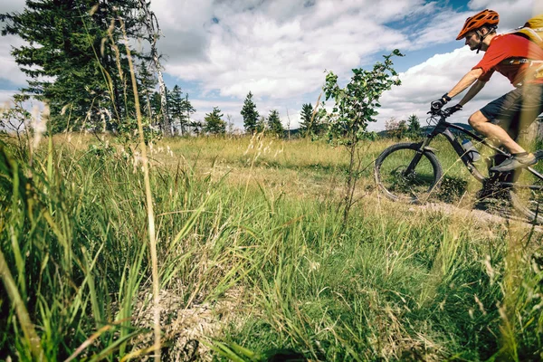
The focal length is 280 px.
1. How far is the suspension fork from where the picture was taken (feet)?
8.9 ft
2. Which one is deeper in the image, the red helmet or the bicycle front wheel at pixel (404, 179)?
The bicycle front wheel
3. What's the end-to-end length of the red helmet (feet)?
1.2 ft
